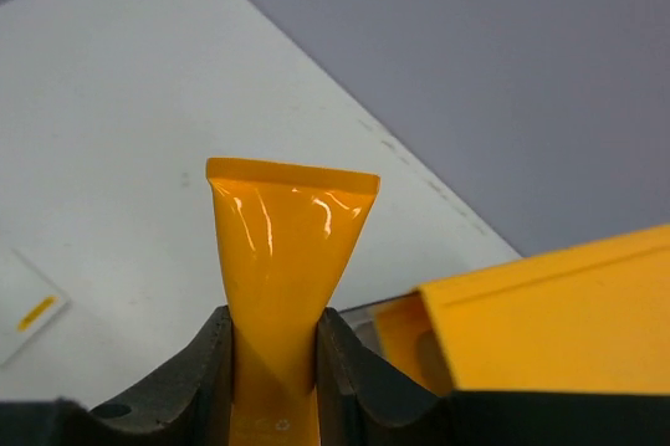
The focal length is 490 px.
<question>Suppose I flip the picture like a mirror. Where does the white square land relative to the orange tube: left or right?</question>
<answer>right</answer>
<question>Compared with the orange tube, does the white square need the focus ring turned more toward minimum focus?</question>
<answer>no</answer>
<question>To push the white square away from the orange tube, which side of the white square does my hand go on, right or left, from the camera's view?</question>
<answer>right</answer>
